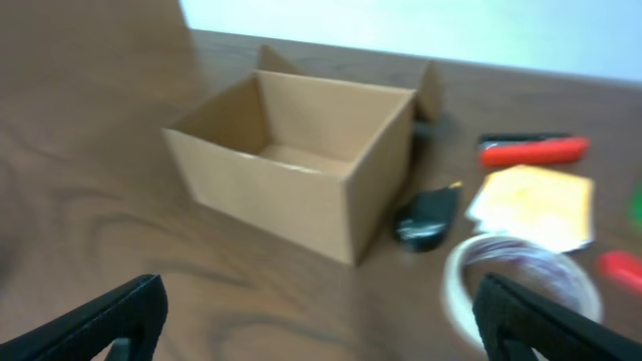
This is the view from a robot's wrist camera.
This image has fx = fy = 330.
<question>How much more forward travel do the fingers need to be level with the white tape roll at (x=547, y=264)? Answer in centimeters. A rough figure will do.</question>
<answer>about 13 centimeters</answer>
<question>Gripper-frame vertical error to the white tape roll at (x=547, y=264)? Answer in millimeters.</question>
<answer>down by 89 millimeters</answer>
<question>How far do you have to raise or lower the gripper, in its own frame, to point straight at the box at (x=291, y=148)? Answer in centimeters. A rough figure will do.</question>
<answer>down by 7 centimeters</answer>
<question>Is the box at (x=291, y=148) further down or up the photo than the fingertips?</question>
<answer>up</answer>
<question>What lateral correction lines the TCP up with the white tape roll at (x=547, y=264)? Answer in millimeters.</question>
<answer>right by 173 millimeters</answer>
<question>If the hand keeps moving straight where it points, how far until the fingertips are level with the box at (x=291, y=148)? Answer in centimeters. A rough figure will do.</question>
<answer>about 33 centimeters</answer>
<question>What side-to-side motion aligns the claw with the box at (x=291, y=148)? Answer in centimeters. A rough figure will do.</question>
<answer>left by 4 centimeters</answer>
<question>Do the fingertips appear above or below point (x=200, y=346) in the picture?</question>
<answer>above</answer>
